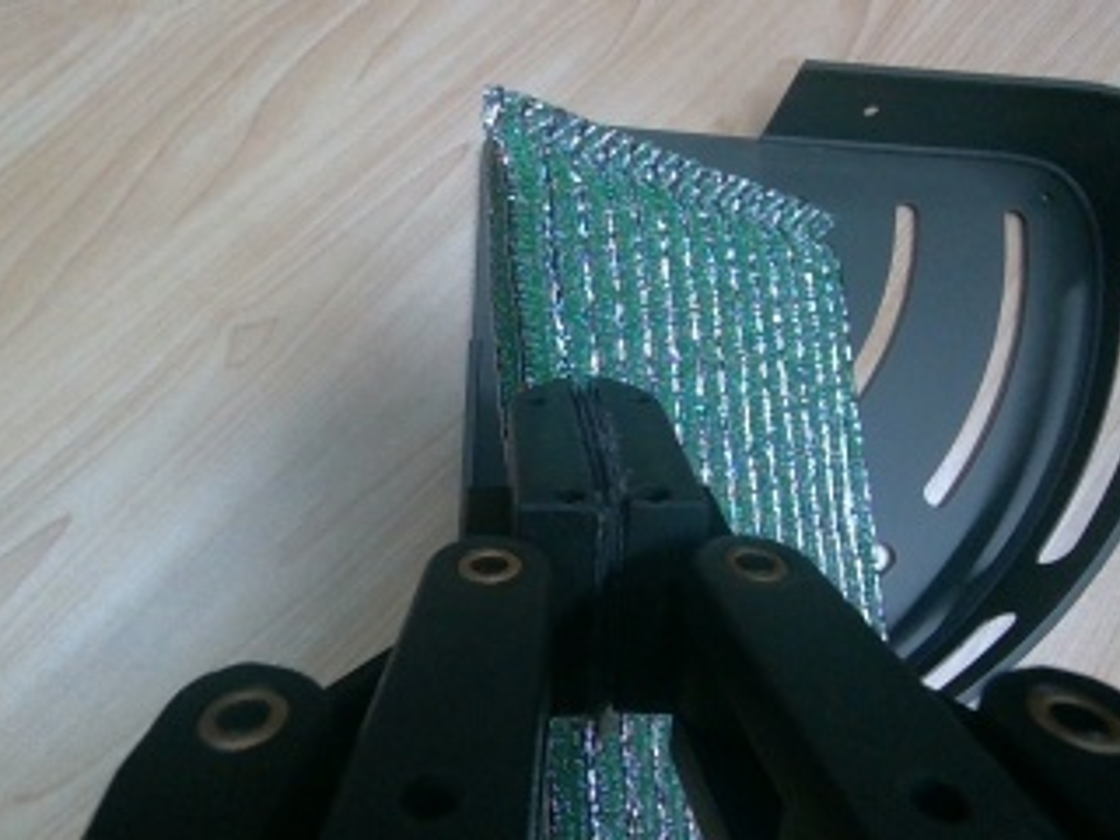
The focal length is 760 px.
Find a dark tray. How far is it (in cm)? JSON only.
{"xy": [1034, 166], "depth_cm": 27.5}
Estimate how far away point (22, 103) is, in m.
0.259
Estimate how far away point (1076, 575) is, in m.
0.198
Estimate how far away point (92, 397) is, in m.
0.232
